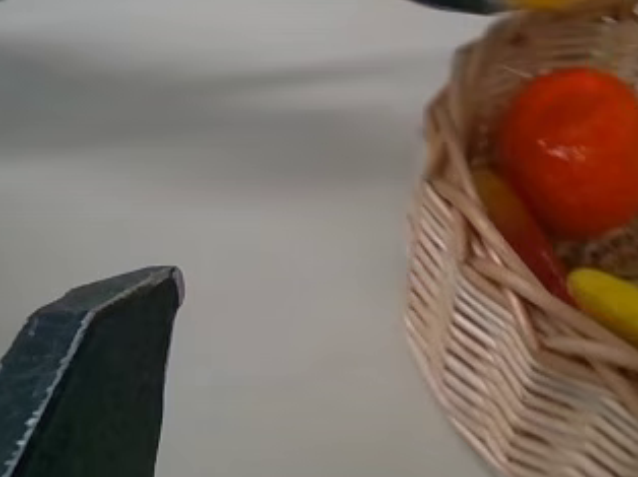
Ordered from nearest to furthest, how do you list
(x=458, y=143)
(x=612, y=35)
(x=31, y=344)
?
(x=31, y=344) → (x=458, y=143) → (x=612, y=35)

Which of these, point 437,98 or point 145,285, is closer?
point 145,285

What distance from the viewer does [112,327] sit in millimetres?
79

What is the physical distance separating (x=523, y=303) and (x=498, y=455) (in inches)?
3.03

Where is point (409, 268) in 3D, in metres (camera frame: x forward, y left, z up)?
(0.305, -0.035, -0.011)

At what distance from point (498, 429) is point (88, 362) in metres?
0.211

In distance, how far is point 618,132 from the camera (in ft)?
0.986

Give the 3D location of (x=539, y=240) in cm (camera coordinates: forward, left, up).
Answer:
(28.4, -7.9, -0.1)

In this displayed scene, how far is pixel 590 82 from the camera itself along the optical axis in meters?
0.307

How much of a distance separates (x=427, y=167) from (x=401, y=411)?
0.098 metres

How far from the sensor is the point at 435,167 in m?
0.250

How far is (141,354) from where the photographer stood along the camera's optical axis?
8.6cm

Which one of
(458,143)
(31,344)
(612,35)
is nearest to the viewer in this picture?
(31,344)

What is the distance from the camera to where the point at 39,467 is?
0.065 m

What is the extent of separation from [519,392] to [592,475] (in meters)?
0.034

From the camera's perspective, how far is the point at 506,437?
0.259 m

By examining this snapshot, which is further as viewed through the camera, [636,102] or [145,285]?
[636,102]

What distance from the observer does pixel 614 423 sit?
21.4 cm

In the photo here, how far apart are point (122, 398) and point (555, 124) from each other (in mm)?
253

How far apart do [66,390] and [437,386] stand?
0.233 meters

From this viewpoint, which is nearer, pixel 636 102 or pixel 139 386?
pixel 139 386

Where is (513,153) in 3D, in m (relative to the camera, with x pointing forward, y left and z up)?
(0.303, -0.075, 0.033)

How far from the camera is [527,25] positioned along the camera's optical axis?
0.982 feet
